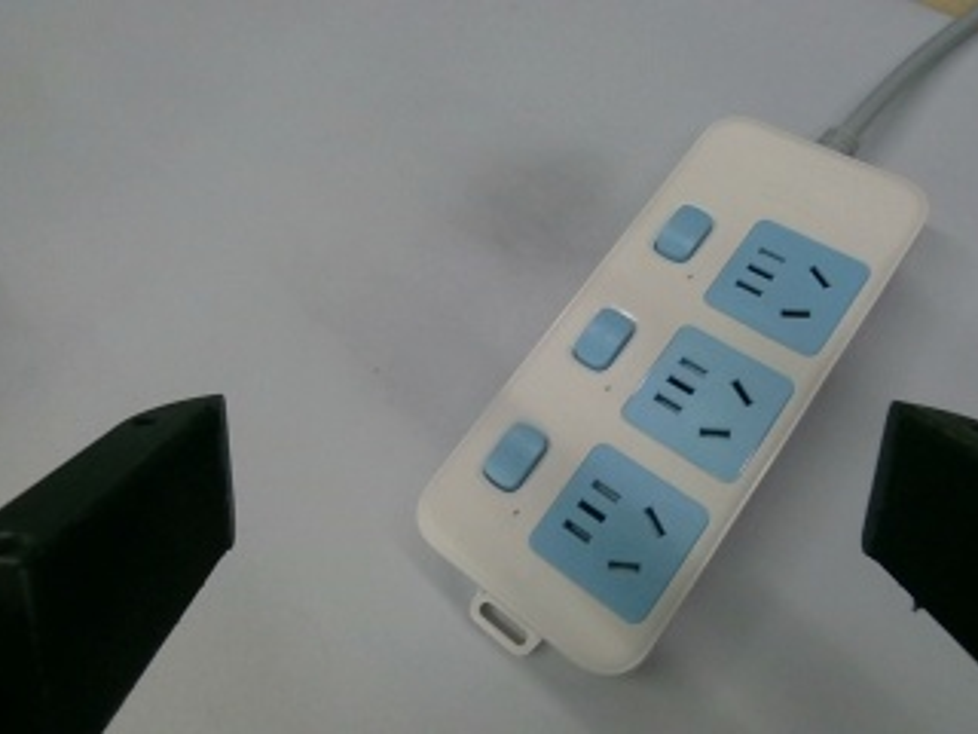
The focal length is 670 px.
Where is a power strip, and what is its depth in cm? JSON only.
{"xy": [594, 481], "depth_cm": 17.3}
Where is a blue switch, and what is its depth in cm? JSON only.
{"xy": [518, 451], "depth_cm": 18.0}
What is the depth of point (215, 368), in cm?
24.5
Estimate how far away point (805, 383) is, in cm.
17.3
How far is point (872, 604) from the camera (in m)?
0.17
